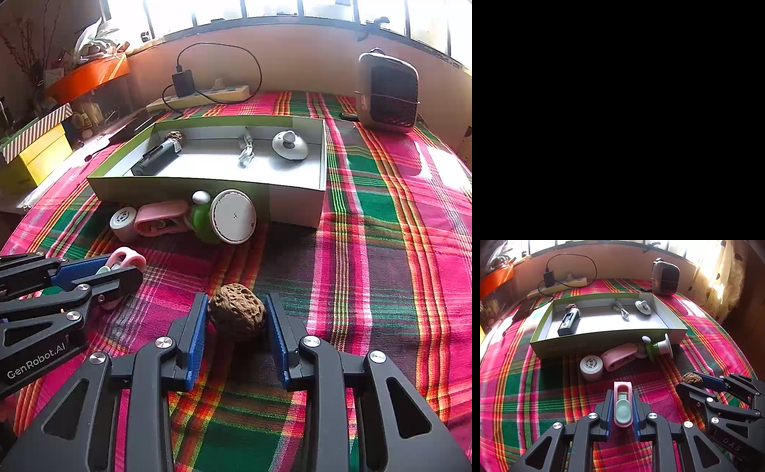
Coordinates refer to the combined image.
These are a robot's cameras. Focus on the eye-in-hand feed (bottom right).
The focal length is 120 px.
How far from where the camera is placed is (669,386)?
14.1 centimetres

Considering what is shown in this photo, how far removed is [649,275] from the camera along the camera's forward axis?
0.519 meters

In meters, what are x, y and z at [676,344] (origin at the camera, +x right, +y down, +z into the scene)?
(0.098, -0.023, 0.196)

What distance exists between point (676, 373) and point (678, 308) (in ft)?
0.853

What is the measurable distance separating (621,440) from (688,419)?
0.085m

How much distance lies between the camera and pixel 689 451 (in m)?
0.039

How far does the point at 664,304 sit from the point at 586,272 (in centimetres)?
44.2

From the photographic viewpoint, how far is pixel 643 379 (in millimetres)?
144

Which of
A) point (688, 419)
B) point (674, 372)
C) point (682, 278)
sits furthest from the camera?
point (682, 278)

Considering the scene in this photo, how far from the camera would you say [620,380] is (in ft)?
0.462

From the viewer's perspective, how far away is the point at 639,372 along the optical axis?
0.495 feet

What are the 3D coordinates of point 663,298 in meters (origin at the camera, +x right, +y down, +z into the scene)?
(0.143, -0.204, 0.358)

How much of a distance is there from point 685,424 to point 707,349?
0.207 meters

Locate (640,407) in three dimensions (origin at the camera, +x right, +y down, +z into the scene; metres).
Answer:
(0.014, 0.041, 0.087)

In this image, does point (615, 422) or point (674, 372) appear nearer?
point (615, 422)

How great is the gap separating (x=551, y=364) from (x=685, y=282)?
2.772 ft

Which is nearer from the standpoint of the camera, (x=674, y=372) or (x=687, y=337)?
(x=674, y=372)

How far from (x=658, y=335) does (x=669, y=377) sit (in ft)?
0.205

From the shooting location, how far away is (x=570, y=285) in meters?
0.356

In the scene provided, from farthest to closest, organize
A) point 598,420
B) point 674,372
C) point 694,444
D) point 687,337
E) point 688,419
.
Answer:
point 687,337, point 674,372, point 688,419, point 598,420, point 694,444

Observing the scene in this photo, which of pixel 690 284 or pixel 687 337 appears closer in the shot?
pixel 687 337

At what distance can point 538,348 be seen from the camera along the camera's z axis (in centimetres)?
12.8

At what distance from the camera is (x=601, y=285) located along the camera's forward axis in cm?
39.7
